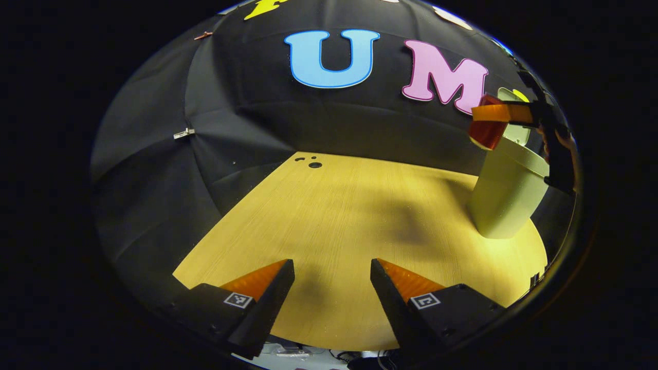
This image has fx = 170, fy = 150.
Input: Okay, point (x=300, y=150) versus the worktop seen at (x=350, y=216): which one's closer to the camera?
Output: The worktop seen at (x=350, y=216) sits closer.
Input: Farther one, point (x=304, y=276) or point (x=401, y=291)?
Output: Point (x=304, y=276) sits farther back.
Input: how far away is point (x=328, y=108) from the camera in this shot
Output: I'd say 56.0 cm.
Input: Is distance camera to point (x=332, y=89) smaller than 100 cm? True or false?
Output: True
